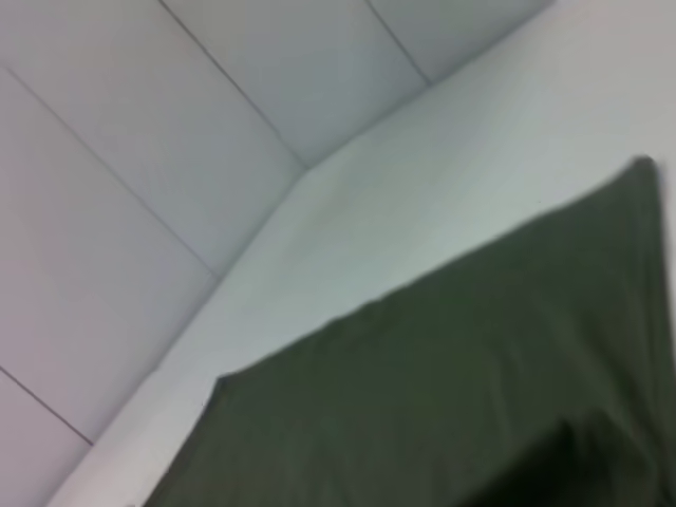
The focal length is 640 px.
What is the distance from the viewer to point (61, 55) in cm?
116.7

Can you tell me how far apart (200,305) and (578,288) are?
2.967 ft

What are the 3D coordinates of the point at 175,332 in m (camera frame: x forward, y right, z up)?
(1.154, -0.302, -0.138)

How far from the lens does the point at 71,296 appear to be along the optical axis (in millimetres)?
1045

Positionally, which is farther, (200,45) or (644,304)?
(200,45)

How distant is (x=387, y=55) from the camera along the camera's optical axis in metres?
1.24

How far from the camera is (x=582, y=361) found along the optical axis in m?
0.35

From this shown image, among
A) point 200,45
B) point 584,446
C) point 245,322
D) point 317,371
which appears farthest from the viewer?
point 200,45

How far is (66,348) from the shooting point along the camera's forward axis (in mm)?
1015

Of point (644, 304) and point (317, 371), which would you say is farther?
point (317, 371)

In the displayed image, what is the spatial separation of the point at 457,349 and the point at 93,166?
0.90 meters

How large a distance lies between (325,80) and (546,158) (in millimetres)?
810

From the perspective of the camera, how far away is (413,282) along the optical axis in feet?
1.96

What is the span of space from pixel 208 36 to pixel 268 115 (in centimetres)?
20.6

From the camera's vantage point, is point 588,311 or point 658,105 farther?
point 658,105

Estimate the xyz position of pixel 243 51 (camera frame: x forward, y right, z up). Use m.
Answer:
(1.368, -0.214, 0.435)

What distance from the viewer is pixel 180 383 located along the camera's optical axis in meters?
0.91

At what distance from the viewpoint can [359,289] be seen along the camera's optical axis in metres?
0.68

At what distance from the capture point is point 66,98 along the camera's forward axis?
3.768 ft

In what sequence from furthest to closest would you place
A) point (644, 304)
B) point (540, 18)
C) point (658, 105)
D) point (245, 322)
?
point (540, 18) > point (245, 322) > point (658, 105) > point (644, 304)

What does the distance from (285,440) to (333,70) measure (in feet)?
3.08

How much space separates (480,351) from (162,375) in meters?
0.71

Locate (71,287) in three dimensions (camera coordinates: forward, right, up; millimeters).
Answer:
(1050, -444, -52)
